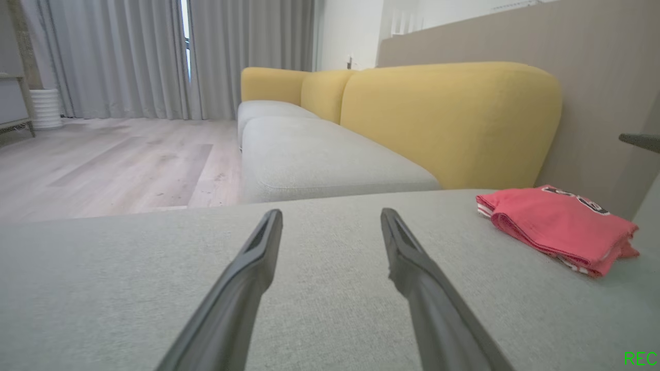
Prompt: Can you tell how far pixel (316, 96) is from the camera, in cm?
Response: 206.9

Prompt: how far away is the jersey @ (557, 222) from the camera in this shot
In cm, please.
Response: 33.7

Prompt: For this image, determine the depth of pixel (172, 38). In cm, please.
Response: 284.3

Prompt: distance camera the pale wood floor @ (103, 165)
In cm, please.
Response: 151.9

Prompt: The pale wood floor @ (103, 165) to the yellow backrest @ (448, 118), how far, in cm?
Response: 192.8

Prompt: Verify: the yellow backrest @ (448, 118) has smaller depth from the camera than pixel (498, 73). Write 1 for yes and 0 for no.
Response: 0

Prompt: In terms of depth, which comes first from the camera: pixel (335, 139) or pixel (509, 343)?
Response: pixel (509, 343)

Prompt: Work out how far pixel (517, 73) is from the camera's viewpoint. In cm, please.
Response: 64.0

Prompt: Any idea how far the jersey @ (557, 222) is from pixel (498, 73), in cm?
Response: 50.0

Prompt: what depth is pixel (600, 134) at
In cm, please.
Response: 65.6

